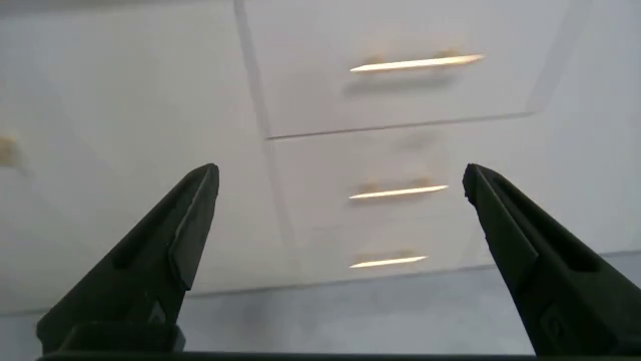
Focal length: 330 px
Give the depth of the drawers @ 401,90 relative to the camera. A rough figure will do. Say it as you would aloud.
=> forty-four centimetres
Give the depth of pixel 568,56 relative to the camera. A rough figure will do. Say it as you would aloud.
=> forty-four centimetres
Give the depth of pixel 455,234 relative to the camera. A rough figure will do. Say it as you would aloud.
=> seventy centimetres
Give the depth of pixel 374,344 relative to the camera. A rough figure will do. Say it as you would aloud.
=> seventy-two centimetres
